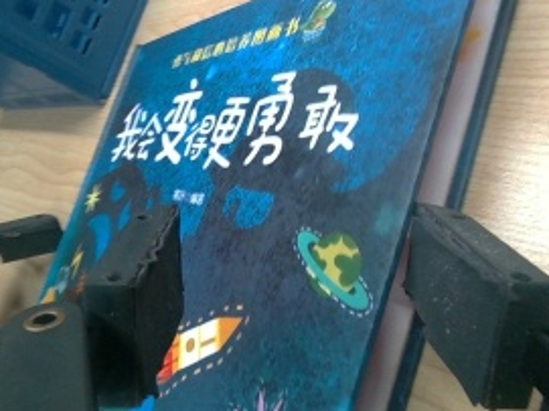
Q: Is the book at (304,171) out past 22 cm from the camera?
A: no
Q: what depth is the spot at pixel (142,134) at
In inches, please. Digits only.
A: 9.0
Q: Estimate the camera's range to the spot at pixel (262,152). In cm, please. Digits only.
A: 16.4
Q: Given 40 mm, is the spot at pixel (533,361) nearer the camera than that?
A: no
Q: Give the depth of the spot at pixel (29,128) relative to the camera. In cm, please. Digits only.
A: 38.7
